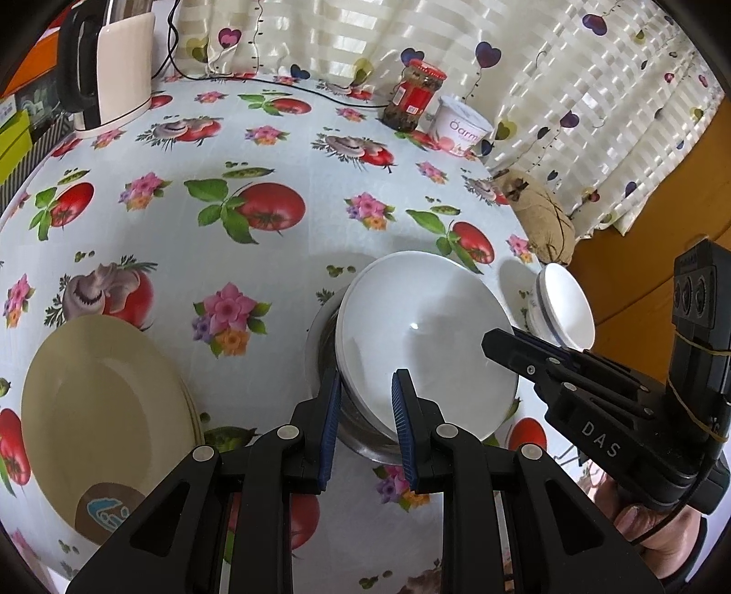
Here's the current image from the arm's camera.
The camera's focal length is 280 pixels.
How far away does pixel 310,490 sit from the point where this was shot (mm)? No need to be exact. 67
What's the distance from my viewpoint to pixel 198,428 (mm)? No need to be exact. 129
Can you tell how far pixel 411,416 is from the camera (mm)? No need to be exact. 86
